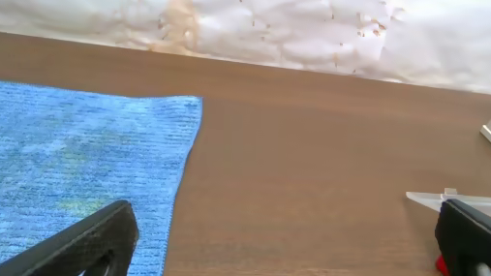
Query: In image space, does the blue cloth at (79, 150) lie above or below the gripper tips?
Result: above
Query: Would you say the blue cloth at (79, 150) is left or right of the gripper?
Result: left
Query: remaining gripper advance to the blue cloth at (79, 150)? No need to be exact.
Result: approximately 8 inches
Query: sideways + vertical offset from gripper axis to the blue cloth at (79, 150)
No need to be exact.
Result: left 9 inches / down 5 inches
